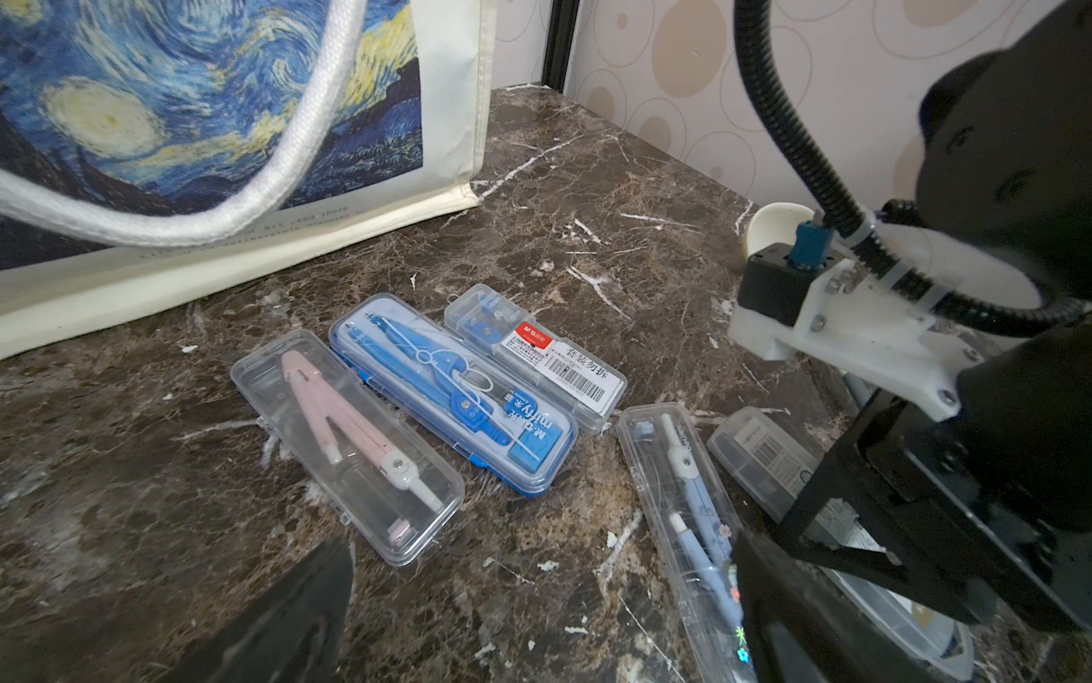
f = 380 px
Judging by the image, how wide do you think the labelled case located at column 498, row 420 is? Use a full sentence. The labelled case located at column 498, row 420 measures 5.1 cm across.
The labelled case located at column 498, row 420 — depth? Use a full sentence. In camera coordinates, the labelled case located at column 498, row 420 has a depth of 20.9 cm.
Looking at this photo, what's the depth of the marble? Use a full sentence. The distance from the camera to the marble is 17.0 cm.
Measure the labelled case located at column 498, row 420 for me, longest side. Use a full sentence. From one end to the other, the labelled case located at column 498, row 420 is roughly 15.6 cm.
